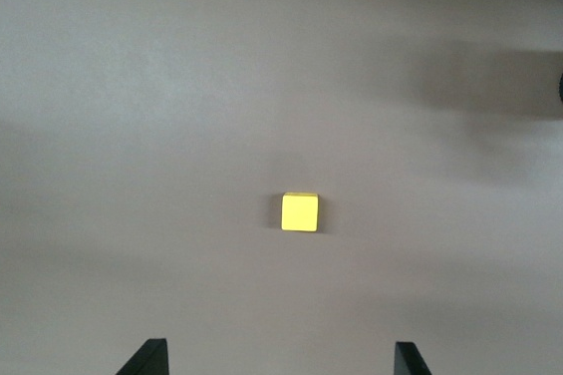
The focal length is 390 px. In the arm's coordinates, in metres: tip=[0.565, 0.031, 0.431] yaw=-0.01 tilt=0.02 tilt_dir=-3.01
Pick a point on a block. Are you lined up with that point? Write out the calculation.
Block: at (299, 212)
Spot straight below the gripper: (306, 220)
Offset right in the image ≈ -0.009 m
Offset up in the image ≈ 0.012 m
Image right, in the arm's axes = (cos(yaw), sin(yaw)) = (cos(-0.01), sin(-0.01)) = (1.000, -0.010)
Image up, in the arm's axes = (-sin(yaw), cos(yaw)) = (0.010, 1.000)
Move = offset right × image right + offset up × image up = -0.009 × (1.000, -0.010) + 0.012 × (0.010, 1.000) = (-0.009, 0.012) m
New position = tip + move = (0.565, 0.031) + (-0.009, 0.012) = (0.556, 0.043) m
Distance to move = √((-0.009)² + 0.012²) = 0.015 m
Lined up (within 0.02 m)? 0.015 < 0.02, so yes
